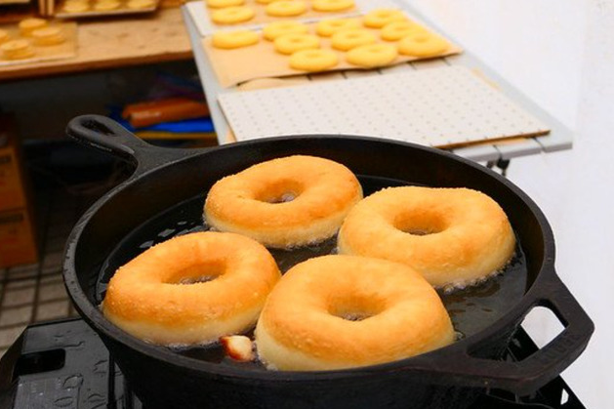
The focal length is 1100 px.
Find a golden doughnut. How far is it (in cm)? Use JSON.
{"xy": [348, 316], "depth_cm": 62.6}
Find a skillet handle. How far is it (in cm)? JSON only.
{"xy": [525, 367], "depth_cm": 53.1}
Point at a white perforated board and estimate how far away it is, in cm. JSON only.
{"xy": [385, 110], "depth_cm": 112.3}
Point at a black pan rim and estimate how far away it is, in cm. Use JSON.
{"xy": [294, 377], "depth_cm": 52.8}
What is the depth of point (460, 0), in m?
1.423
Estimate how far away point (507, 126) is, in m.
1.066
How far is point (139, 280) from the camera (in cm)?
62.7
